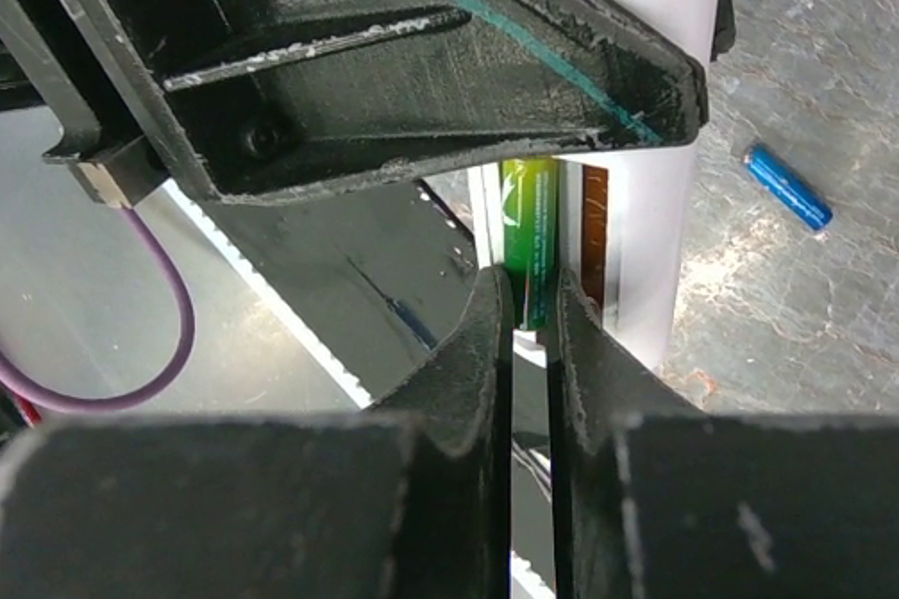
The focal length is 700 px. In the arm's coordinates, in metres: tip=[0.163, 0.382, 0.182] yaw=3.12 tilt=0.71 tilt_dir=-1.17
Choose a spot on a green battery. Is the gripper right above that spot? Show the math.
Green battery: pixel (529, 181)
Spot straight below the gripper: (660, 148)
Error right in the image ≈ 0.005 m, after correcting for the viewing angle (in raw pixels, the point is left of the landing spot)
Error up in the image ≈ 0.025 m, after correcting for the viewing angle (in raw pixels, the point is below the landing spot)
Image right, in the arm's axes = (cos(yaw), sin(yaw)) = (cos(3.12), sin(3.12)) = (-1.000, 0.022)
Image up, in the arm's axes = (-sin(yaw), cos(yaw)) = (-0.022, -1.000)
Move = error right × image right + error up × image up = 0.005 × (-1.000, 0.022) + 0.025 × (-0.022, -1.000) = (-0.006, -0.025) m
New position = tip + move = (0.163, 0.382) + (-0.006, -0.025) = (0.157, 0.357) m
Distance to move = √((-0.006)² + (-0.025)²) = 0.026 m
Lined up (within 0.02 m)? 0.026 ≥ 0.02, so no
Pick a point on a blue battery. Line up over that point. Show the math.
Blue battery: pixel (767, 168)
Spot straight below the gripper: (660, 148)
Error right in the image ≈ 0.046 m
Error up in the image ≈ -0.004 m
Image right, in the arm's axes = (cos(yaw), sin(yaw)) = (cos(3.12), sin(3.12)) = (-1.000, 0.022)
Image up, in the arm's axes = (-sin(yaw), cos(yaw)) = (-0.022, -1.000)
Move = error right × image right + error up × image up = 0.046 × (-1.000, 0.022) + (-0.004) × (-0.022, -1.000) = (-0.046, 0.005) m
New position = tip + move = (0.163, 0.382) + (-0.046, 0.005) = (0.117, 0.387) m
Distance to move = √((-0.046)² + 0.005²) = 0.046 m
Lined up already (within 0.02 m)? 0.046 ≥ 0.02, so no
